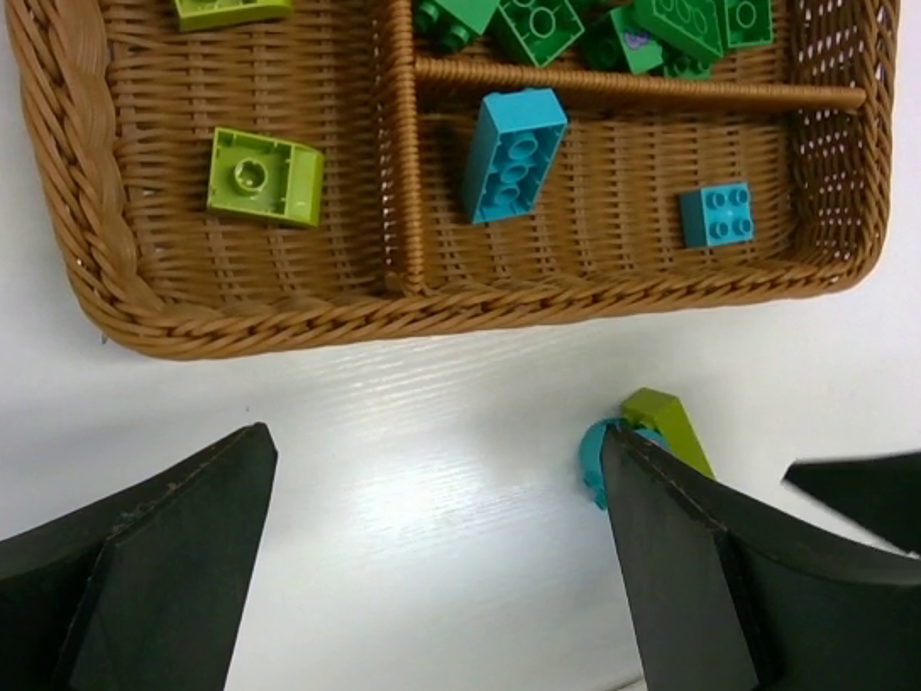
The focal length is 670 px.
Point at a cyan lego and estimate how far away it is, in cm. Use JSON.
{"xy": [520, 127], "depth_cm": 26.8}
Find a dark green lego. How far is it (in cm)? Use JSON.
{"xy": [456, 2], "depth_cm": 28.0}
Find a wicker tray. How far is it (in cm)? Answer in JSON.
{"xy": [126, 95], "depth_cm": 26.7}
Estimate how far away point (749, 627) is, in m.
0.08
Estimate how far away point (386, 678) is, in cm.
35.1
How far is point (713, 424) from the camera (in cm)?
41.2
